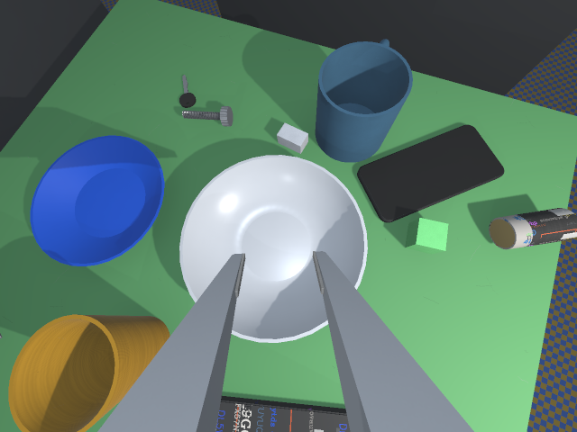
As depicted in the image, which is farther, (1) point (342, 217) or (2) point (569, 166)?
(2) point (569, 166)

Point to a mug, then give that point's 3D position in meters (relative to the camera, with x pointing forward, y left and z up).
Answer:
(361, 91), at (0.294, -0.088, 0.149)

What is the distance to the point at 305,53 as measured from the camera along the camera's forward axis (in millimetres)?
348

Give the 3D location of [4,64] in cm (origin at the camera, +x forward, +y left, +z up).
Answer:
(38.4, 44.3, 23.7)

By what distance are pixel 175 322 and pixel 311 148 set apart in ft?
0.83

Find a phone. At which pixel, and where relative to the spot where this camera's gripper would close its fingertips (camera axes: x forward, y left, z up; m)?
(428,173), offset (0.134, -0.165, 0.072)

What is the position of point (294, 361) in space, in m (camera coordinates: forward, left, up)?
(0.247, -0.006, -0.146)

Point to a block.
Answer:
(292, 138)

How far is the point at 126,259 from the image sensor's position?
0.29 meters

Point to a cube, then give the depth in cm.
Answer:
(426,236), 24.3 cm

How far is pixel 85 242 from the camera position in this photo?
28.6 cm

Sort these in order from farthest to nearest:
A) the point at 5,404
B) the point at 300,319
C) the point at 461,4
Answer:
the point at 461,4 > the point at 5,404 > the point at 300,319

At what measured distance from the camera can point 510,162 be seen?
0.29m

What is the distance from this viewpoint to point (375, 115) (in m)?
0.22

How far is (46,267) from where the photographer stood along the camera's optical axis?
0.953 ft

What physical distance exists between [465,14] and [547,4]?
0.11 metres

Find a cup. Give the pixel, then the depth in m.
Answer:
(80, 369), 0.218 m

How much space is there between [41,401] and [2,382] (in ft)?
0.48

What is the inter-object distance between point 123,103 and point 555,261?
558mm

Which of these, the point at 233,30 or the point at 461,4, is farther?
the point at 461,4

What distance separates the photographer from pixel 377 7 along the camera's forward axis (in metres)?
0.48

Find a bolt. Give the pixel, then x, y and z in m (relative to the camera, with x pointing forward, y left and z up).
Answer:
(223, 116), at (0.304, 0.081, 0.123)

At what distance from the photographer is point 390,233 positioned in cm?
27.4
